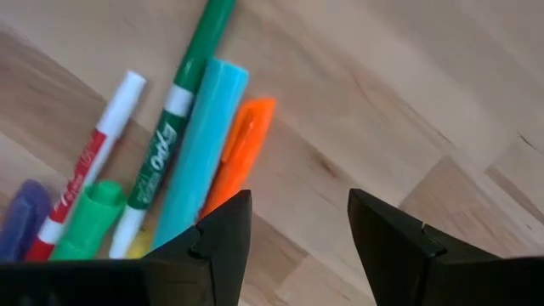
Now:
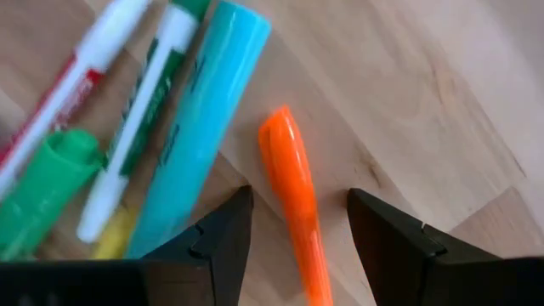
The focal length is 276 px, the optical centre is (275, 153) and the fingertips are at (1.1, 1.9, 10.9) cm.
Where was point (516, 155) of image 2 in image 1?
[441, 131]
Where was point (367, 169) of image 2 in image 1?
[320, 164]
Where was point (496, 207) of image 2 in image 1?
[437, 175]
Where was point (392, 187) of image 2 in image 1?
[346, 176]
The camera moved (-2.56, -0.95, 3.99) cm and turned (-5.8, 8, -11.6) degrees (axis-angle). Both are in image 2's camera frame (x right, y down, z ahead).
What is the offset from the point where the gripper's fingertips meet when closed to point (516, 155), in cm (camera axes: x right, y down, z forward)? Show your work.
Same point in image 1: (441, 131)
Lens distortion: small
Corrected for the turn = (441, 131) rotated by (5.8, -8, 11.6) degrees = (397, 133)
Shift in x = 397 - 516 = -119 px
Pixels from centre = 397 - 275 = 122 px
Depth = (focal length * move right - pixels from centre * move ahead) / shift = (276 * (-2.56) - 122 * 3.99) / (-119) = (-706.56 - 486.78) / (-119) = -1193.34 / (-119) = 10.0 cm
Right of the camera = (x - centre x) * depth / focal length = (516 - 275) * 10.0 / 276 = 8.7 cm
Down from the camera = (y - centre y) * depth / focal length = (155 - 153) * 10.0 / 276 = 0.1 cm
From the fingertips = (right, down, depth) - fingertips = (8.7, 0.1, 10.0) - (1.1, 1.9, 10.9) = (7.6, -1.8, -0.9) cm
Would the fingertips close on that exact spot? no
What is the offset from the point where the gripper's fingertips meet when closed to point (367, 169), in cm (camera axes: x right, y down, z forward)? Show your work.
Same point in image 1: (320, 164)
Lens distortion: small
Corrected for the turn = (320, 164) rotated by (5.8, -8, 11.6) degrees = (281, 141)
Shift in x = 281 - 367 = -86 px
Pixels from centre = 281 - 275 = 6 px
Depth = (focal length * move right - pixels from centre * move ahead) / shift = (276 * (-2.56) - 6 * 3.99) / (-86) = (-706.56 - 23.94) / (-86) = -730.5 / (-86) = 8.5 cm
Right of the camera = (x - centre x) * depth / focal length = (367 - 275) * 8.5 / 276 = 2.8 cm
Down from the camera = (y - centre y) * depth / focal length = (169 - 153) * 8.5 / 276 = 0.5 cm
From the fingertips = (right, down, depth) - fingertips = (2.8, 0.5, 8.5) - (1.1, 1.9, 10.9) = (1.7, -1.4, -2.4) cm
Would the fingertips close on that exact spot? no
